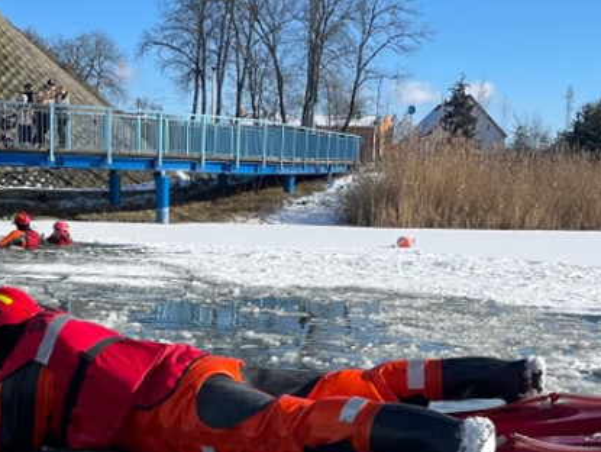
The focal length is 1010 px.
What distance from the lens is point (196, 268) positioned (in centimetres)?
1190

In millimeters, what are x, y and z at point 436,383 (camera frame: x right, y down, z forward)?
(494, 572, 3670)

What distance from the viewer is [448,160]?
19.8m

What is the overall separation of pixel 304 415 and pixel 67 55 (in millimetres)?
61975

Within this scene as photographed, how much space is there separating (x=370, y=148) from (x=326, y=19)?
14.7m

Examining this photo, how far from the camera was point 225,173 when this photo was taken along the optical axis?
2319cm

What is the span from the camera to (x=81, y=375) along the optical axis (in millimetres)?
3500

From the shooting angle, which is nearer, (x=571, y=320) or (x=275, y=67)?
(x=571, y=320)

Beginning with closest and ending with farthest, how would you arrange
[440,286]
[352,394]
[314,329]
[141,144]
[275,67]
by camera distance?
[352,394] → [314,329] → [440,286] → [141,144] → [275,67]

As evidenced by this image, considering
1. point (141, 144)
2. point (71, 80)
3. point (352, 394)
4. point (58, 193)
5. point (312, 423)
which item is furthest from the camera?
point (71, 80)

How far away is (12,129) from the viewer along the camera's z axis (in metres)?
19.7

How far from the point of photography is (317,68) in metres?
51.1

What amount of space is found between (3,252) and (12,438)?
32.4ft

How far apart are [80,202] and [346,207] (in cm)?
669

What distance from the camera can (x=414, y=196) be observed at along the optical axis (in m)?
19.6

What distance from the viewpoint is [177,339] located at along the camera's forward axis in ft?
22.8

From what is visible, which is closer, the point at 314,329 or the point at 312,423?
the point at 312,423

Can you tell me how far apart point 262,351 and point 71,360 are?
10.3 ft

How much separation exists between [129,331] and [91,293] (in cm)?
210

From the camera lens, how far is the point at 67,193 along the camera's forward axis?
81.1ft

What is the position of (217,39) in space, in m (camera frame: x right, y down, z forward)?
(-4.06, -8.96, 50.67)

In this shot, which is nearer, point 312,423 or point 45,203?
point 312,423

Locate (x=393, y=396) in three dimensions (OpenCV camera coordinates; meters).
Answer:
(0.34, 0.63, 3.72)
